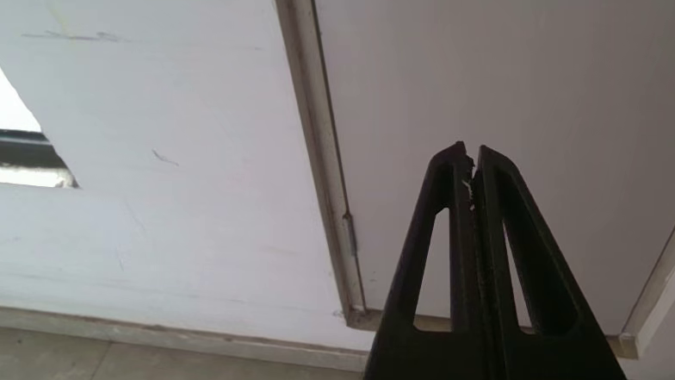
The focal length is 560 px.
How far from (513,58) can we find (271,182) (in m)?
0.385

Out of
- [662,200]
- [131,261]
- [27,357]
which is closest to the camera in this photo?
[662,200]

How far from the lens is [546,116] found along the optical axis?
2.169 feet

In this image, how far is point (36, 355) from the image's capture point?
4.405 feet

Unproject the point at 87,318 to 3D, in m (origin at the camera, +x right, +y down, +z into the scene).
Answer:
(-0.535, 0.278, 1.301)

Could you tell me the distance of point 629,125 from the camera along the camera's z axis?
63.9 cm

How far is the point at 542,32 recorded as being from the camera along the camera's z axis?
580 mm

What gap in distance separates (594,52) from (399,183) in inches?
12.96

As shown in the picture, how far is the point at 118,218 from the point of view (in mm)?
977

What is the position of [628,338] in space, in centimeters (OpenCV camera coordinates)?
(53.4, 27.4, 96.8)

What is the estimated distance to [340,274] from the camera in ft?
3.260

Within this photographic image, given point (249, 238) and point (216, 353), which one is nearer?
point (249, 238)

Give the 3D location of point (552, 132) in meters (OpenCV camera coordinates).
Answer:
(0.270, -0.073, 0.677)

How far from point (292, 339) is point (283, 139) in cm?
57.1

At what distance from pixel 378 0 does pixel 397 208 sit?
13.57 inches

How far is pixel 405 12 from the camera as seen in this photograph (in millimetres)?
609

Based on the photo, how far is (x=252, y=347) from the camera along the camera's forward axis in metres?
1.220

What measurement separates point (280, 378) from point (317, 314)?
0.230m

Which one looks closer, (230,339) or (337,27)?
(337,27)

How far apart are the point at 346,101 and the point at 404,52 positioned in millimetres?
110

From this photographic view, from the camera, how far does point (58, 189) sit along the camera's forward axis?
951mm

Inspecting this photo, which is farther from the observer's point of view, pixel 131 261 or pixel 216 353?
pixel 216 353

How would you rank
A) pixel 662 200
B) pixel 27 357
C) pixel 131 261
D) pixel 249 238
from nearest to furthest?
pixel 662 200 → pixel 249 238 → pixel 131 261 → pixel 27 357
